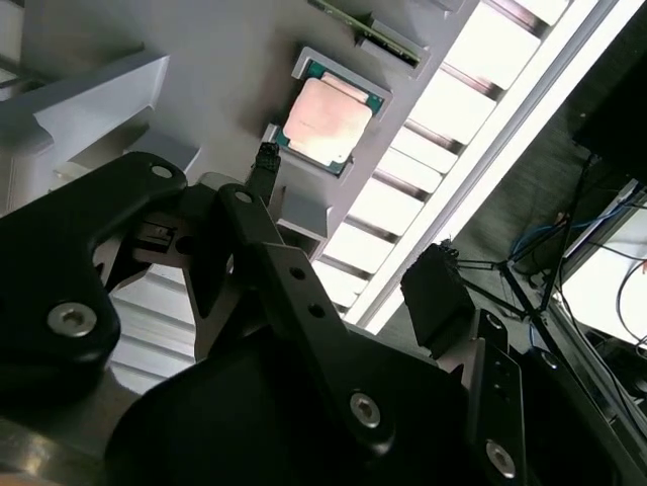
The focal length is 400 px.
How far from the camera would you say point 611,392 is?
95.5 centimetres

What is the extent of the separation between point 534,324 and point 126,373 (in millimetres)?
963

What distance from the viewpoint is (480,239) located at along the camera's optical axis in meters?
1.317

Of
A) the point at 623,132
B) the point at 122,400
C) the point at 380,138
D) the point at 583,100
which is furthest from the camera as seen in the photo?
the point at 583,100

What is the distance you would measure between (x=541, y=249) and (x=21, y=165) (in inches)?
55.36

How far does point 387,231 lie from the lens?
0.303 meters

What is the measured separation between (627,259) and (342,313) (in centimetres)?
122.1

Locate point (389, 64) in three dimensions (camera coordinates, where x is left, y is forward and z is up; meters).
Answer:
(-0.036, 0.210, 0.093)

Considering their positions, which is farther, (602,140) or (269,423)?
(602,140)

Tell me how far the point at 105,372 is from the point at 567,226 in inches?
49.03

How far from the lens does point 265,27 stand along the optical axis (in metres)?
0.221

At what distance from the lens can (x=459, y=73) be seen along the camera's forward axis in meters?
0.240

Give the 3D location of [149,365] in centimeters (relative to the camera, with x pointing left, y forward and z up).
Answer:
(16.5, 38.1, -11.8)

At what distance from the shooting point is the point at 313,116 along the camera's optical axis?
0.232m

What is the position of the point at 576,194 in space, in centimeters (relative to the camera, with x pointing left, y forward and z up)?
(-75.3, 117.3, 13.6)

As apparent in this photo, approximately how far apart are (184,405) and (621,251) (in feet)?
4.674

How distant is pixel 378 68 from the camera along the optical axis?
9.13 inches

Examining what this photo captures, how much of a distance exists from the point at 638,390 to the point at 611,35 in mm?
1927

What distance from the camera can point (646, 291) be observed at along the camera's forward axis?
1252 mm

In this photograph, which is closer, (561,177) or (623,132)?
(623,132)

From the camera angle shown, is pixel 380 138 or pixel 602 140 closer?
pixel 380 138

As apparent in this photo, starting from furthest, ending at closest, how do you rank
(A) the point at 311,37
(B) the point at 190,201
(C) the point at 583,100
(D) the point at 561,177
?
1. (D) the point at 561,177
2. (C) the point at 583,100
3. (A) the point at 311,37
4. (B) the point at 190,201

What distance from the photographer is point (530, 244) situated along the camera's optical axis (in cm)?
120.1
